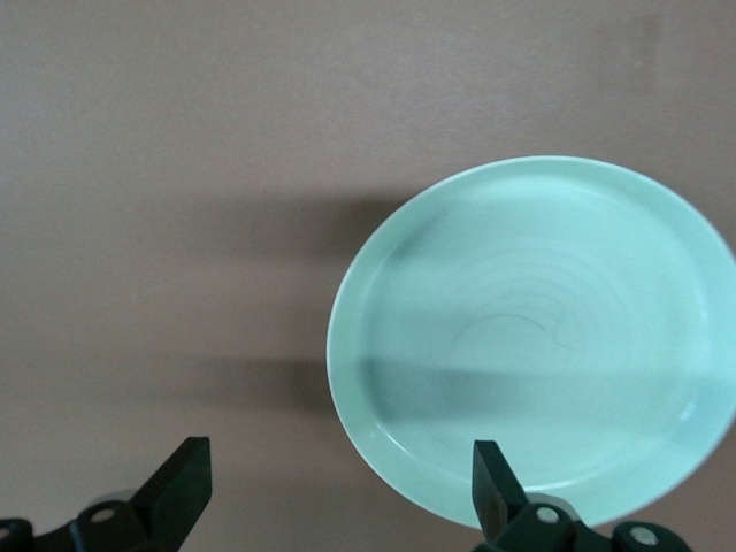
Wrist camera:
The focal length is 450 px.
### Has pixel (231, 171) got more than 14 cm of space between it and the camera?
yes

